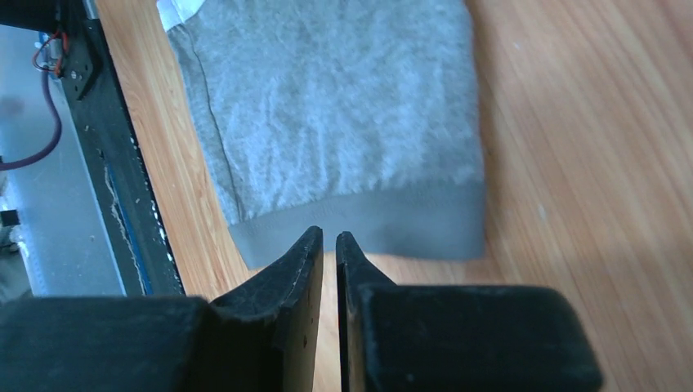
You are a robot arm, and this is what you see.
In the actual world, pixel <471, 269> is how far from pixel <469, 18> (millimetres)? 105 mm
Tell me which of pixel <305, 291> and pixel <258, 237> sits nearer to the lens. Pixel <305, 291>
Guess how far pixel <667, 205> is from the lens. I need it in millimetres. 115 mm
Straight-line distance, pixel <667, 205> to pixel <26, 45> (millimetres)? 703 mm
I'm wondering how far pixel <305, 291> is from pixel <176, 83>. I need it in millimetres. 252 mm
How far back is pixel <26, 45> relative to pixel <471, 269>, as seen by the camera (millimetres)? 334 mm
Which lies at the greater depth: pixel <176, 83> or pixel <469, 18>? Pixel <176, 83>
